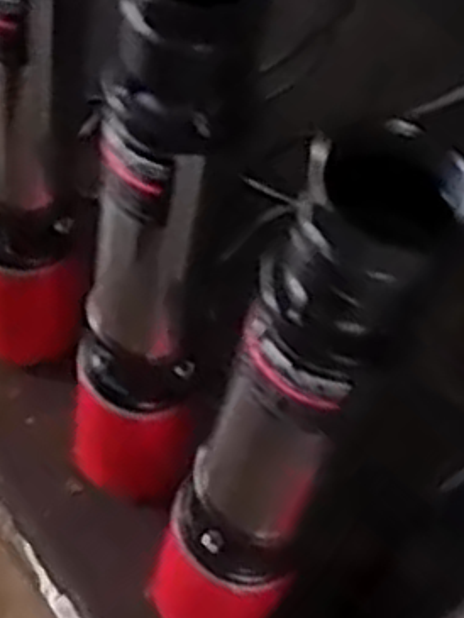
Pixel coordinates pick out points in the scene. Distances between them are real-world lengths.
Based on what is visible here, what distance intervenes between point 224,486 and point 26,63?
22.9cm

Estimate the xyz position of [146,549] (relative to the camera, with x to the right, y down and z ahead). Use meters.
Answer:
(-0.057, 0.159, 0.737)

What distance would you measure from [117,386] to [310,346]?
235mm

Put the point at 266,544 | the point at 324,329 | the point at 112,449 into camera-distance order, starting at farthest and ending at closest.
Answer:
the point at 112,449 → the point at 266,544 → the point at 324,329

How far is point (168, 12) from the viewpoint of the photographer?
397 mm

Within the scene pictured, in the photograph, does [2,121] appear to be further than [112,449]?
No

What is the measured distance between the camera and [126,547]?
0.738m

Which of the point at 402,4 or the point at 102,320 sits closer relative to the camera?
the point at 102,320

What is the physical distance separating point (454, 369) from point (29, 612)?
0.355 meters

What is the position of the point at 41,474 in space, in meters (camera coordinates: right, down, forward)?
(-0.130, 0.113, 0.754)

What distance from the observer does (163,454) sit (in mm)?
716

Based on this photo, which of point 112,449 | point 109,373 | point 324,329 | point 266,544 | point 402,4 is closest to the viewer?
point 324,329

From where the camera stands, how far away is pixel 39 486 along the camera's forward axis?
750 mm

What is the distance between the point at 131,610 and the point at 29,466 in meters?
0.120

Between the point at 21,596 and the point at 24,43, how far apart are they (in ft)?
1.223

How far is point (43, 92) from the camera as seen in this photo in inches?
22.24

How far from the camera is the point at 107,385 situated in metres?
0.633

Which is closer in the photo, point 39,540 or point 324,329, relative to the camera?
point 324,329

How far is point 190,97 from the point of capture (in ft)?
1.415

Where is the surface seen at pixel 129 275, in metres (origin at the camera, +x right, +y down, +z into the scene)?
(-0.052, -0.017, 0.561)

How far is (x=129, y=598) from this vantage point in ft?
2.367

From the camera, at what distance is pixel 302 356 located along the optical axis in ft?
1.358

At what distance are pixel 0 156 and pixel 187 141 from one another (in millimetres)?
201
